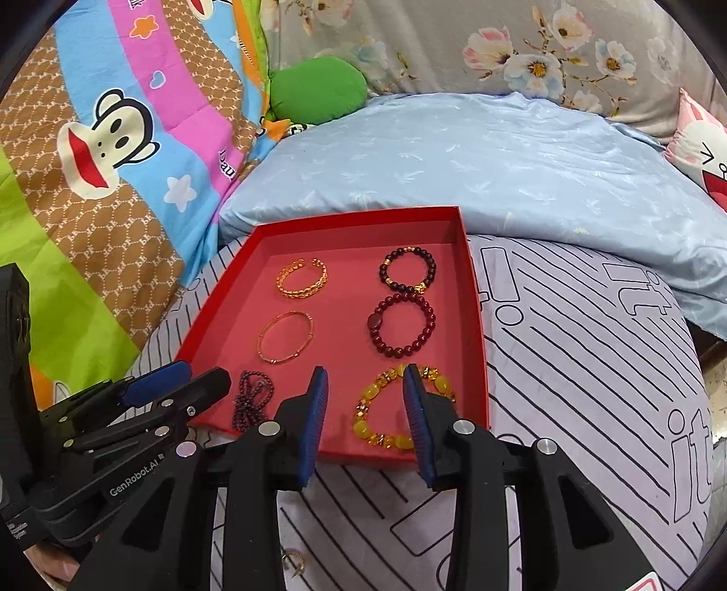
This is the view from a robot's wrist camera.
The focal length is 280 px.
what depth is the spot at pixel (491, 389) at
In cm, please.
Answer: 18.5cm.
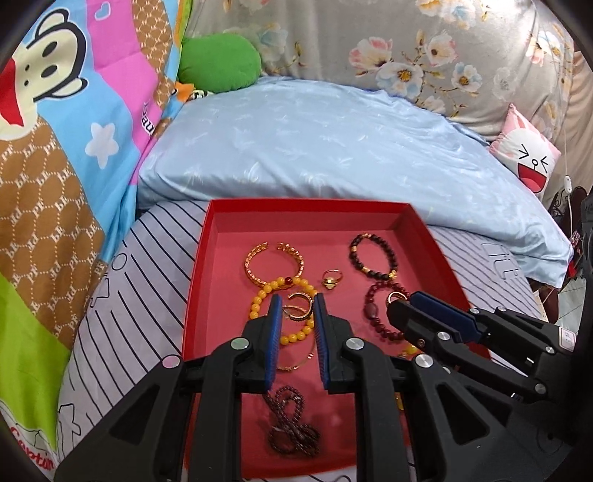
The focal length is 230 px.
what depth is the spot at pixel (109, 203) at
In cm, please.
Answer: 21.8cm.
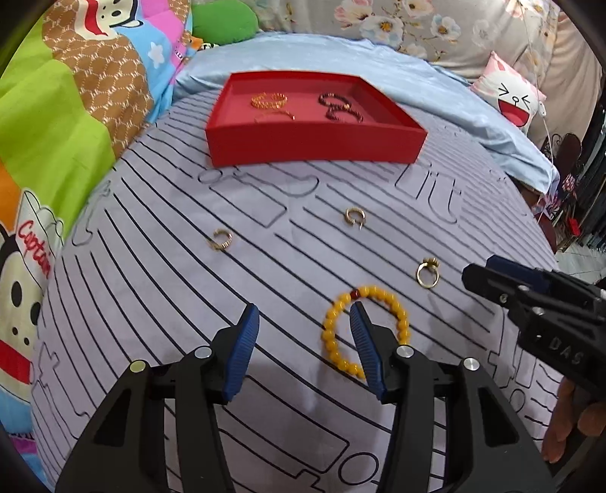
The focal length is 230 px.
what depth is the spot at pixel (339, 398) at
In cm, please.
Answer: 11.9cm.
